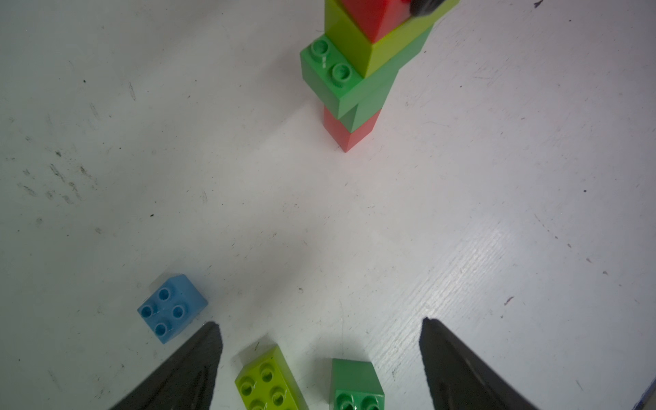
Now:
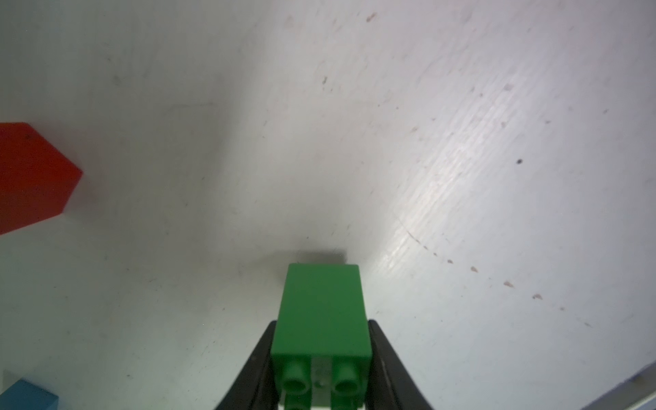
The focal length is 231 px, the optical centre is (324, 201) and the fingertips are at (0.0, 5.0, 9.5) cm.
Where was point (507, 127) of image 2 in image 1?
[597, 169]
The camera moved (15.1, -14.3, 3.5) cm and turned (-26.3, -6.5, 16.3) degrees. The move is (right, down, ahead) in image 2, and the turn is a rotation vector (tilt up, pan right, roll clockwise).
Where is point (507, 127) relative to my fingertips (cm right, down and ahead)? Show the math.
In image 1: (597, 169)
Lens distortion: small
With the camera's turn undone = (597, 169) rotated by (26.3, 6.5, -16.3) degrees = (739, -114)
Parallax in y = -114 − 127 = -241 px
Pixels from centre = -114 − 201 = -315 px
Depth = (focal length × move down − pixels from centre × move ahead) ÷ parallax = (231 × (-14.3) − (-315) × 3.5) ÷ (-241) = (-3303.3 − (-1102.5)) ÷ (-241) = -2200.8 ÷ (-241) = 9.1 cm
Right of the camera = (x − centre x) × depth ÷ focal length = (507 − 324) × 9.1 ÷ 231 = 7.2 cm
Down from the camera = (y − centre y) × depth ÷ focal length = (127 − 201) × 9.1 ÷ 231 = -2.9 cm
From the fingertips = (right, down, depth) − fingertips = (7.2, -2.9, 9.1) − (0.0, 5.0, 9.5) = (7.2, -7.9, -0.4) cm
Between the fingers? no
